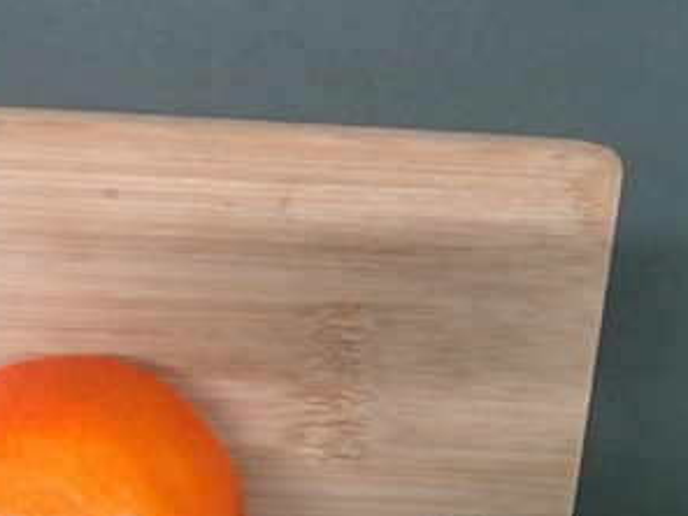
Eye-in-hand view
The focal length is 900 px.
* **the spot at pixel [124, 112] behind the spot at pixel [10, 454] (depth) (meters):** 0.04
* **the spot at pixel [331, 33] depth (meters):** 0.19
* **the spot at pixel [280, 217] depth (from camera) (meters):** 0.18
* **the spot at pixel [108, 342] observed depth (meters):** 0.19
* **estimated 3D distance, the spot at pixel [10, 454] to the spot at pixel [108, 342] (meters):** 0.04
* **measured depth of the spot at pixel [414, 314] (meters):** 0.19
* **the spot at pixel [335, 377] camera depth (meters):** 0.19
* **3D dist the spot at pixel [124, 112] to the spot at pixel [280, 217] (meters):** 0.04
